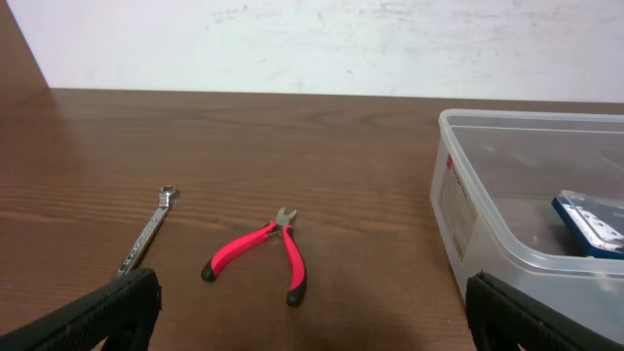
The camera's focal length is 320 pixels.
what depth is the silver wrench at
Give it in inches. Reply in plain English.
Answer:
The silver wrench sits about 13.5 inches away.
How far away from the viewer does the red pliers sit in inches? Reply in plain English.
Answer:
About 12.2 inches.
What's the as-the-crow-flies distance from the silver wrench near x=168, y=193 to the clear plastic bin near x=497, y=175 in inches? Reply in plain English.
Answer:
It comes to 14.0 inches.
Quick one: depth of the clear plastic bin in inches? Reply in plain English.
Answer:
13.3 inches, roughly.
